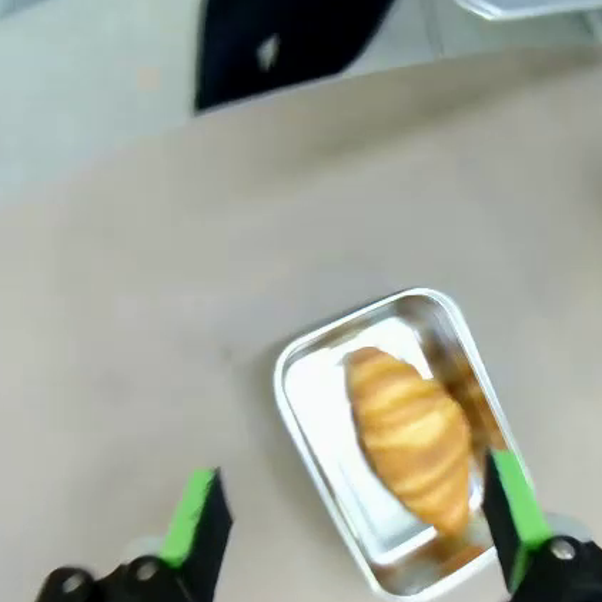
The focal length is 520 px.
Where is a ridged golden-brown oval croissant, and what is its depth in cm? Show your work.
Pixel: (414, 428)
Edge pixels: (363, 451), (468, 428)
Size in the image = sqrt((468 - 363)^2 + (451 - 428)^2) = 107 px
True size: about 7.2 cm
Distance = focal length * true size / size in the image = 520 * 7.2 / 107 = 35.0 cm
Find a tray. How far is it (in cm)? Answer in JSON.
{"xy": [410, 564], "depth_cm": 35.2}
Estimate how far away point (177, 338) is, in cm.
34.0
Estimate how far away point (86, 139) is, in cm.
117.4
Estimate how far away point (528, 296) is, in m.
0.41
